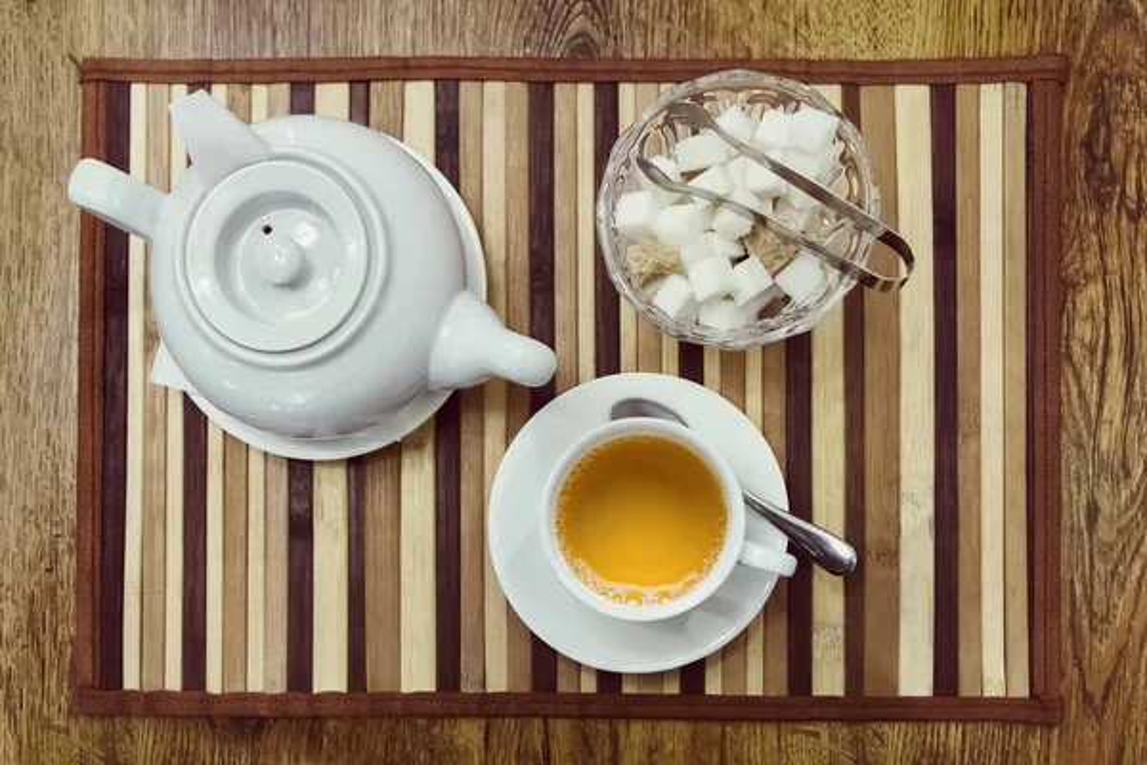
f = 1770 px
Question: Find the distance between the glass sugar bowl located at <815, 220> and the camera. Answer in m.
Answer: 0.768 metres.

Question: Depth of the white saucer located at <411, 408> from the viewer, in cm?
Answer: About 78.3 centimetres.

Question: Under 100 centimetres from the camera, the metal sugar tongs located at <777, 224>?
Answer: yes

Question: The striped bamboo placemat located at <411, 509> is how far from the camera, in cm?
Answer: 81.5 centimetres from the camera.

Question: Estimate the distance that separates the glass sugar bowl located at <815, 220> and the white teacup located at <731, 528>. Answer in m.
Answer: Looks like 0.139 metres.

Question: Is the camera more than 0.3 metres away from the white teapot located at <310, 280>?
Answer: yes

